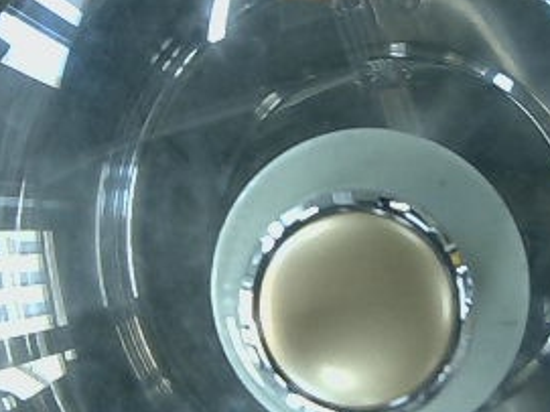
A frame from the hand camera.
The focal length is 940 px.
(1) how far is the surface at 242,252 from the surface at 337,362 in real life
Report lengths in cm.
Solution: 3.6 cm
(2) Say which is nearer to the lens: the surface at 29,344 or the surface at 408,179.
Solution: the surface at 408,179
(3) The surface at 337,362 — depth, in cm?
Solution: 17.9 cm
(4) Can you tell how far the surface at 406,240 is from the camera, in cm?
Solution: 17.8 cm
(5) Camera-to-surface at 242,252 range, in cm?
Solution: 20.2 cm
